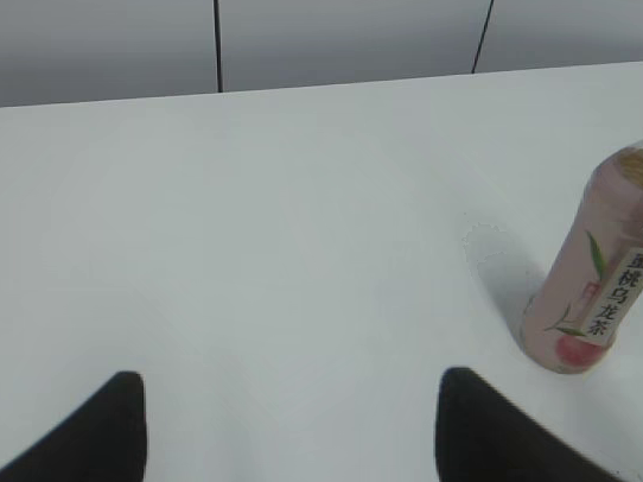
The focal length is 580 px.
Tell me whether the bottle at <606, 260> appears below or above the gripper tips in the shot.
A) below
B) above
B)
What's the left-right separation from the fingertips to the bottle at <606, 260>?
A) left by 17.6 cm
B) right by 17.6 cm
B)
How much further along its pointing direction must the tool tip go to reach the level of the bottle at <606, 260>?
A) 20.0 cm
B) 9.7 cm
A)
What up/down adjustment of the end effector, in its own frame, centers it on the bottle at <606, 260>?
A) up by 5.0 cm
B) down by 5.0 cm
B)
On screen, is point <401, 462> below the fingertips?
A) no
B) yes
B)
